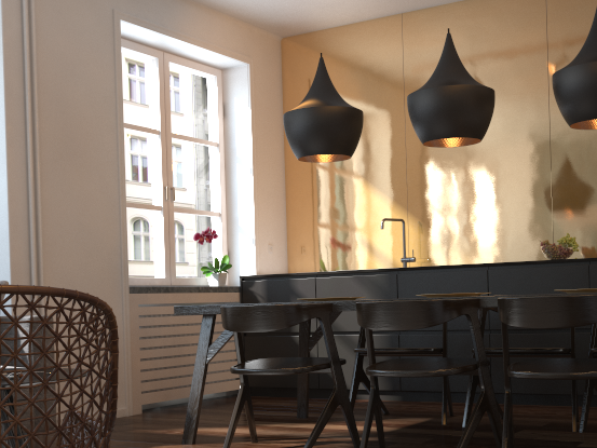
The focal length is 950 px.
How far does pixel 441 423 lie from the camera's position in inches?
200

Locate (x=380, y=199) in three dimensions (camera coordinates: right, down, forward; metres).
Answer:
(0.62, -0.18, 7.22)

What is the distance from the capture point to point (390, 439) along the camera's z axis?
4537 mm

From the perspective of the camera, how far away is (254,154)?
24.0 ft

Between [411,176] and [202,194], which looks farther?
[202,194]

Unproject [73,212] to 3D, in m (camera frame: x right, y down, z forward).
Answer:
(-1.32, -0.07, 5.65)

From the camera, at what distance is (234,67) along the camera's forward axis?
7.41 m

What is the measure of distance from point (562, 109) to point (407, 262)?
2.98m

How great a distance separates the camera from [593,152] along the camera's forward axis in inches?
253

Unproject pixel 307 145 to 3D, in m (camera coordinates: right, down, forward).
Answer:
(0.04, -0.39, 4.82)

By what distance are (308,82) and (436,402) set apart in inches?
111

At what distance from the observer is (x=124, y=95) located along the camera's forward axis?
5182cm

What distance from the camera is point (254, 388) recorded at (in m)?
6.93

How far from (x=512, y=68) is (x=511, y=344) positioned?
2.01m

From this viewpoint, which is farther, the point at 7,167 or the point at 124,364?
the point at 124,364

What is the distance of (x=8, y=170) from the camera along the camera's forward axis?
525 cm

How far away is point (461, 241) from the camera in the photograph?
686 cm

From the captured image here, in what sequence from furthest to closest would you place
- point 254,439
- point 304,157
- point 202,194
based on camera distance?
point 202,194 → point 304,157 → point 254,439

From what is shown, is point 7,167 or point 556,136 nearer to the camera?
point 7,167

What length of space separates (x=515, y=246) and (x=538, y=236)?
6.7 inches

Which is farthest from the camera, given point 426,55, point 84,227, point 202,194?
point 202,194

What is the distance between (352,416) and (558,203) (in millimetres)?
2895

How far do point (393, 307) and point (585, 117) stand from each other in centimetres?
121
